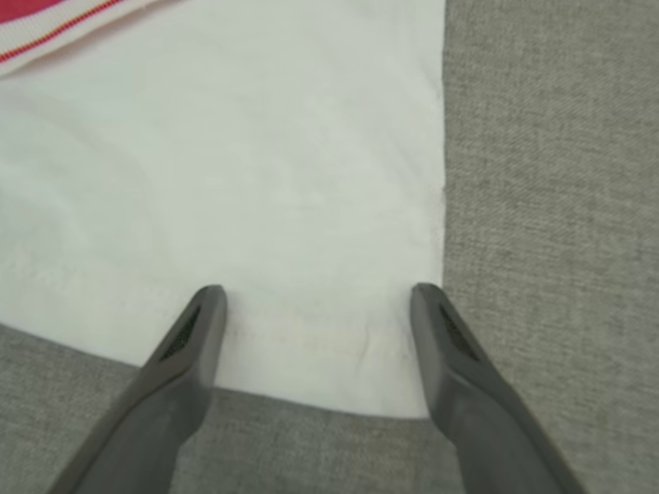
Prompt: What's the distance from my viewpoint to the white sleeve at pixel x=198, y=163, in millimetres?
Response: approximately 112 millimetres

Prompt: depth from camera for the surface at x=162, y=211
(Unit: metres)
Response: approximately 0.109 metres

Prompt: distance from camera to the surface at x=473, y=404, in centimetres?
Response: approximately 7.5 centimetres

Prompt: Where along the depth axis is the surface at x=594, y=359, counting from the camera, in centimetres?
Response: approximately 9.7 centimetres

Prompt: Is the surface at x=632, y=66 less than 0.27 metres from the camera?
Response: yes

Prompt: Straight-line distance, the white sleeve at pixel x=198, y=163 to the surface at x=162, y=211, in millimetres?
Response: approximately 15 millimetres

